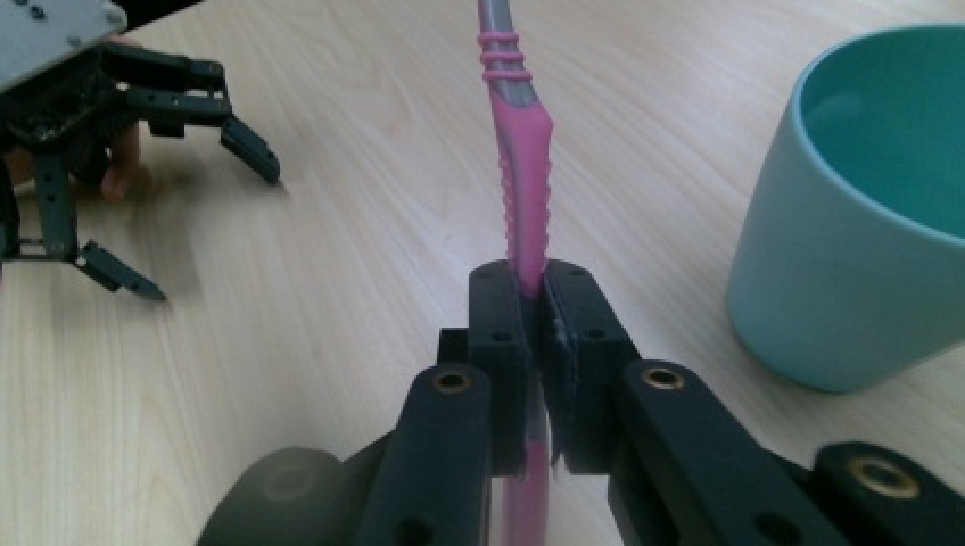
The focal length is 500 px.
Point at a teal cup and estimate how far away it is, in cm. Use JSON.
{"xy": [850, 228], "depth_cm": 12.1}
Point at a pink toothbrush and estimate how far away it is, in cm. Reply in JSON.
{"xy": [522, 214], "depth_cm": 9.6}
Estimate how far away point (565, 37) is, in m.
0.34
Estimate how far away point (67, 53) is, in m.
0.20
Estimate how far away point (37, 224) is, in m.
0.29
